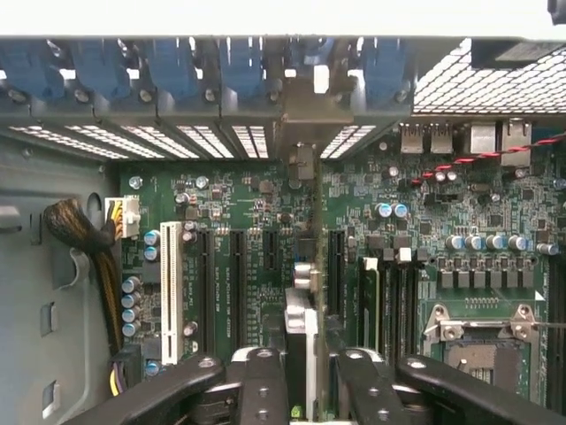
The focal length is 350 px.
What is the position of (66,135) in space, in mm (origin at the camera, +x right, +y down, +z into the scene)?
(-84, -32, 135)

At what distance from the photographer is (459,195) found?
21.6 centimetres

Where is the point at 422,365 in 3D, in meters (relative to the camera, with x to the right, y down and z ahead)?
(0.041, 0.044, 0.102)

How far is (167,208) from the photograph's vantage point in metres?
0.219

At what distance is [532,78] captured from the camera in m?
0.136

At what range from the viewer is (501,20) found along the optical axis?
0.070 metres

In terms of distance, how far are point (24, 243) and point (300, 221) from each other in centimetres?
14.2

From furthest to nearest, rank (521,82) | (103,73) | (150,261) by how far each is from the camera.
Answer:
(150,261)
(521,82)
(103,73)

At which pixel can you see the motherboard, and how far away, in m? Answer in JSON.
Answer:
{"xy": [442, 221], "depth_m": 0.222}

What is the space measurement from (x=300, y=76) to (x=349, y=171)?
117 mm

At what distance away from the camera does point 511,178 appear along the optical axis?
0.216 meters

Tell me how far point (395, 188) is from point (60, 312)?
7.88 inches

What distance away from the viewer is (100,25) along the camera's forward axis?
0.227ft

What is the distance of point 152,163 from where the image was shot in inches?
8.60

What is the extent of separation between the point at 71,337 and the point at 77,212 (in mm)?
73

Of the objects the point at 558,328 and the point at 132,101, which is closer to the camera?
the point at 132,101

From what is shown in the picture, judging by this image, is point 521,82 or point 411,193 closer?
point 521,82

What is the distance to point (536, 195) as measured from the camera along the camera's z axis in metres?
0.223
